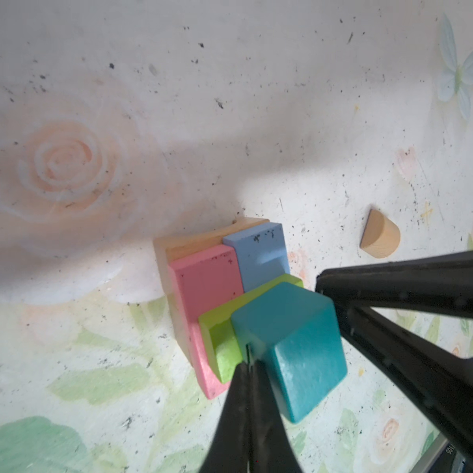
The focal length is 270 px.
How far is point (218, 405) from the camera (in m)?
0.175
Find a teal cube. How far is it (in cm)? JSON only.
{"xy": [288, 327], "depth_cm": 8.9}
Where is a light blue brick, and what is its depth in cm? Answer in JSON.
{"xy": [259, 245], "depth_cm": 12.9}
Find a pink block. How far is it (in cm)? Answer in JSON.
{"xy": [206, 280], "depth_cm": 11.6}
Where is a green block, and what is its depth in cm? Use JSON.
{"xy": [219, 339], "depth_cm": 10.7}
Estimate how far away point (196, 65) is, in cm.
15.2
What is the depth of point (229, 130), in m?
0.165
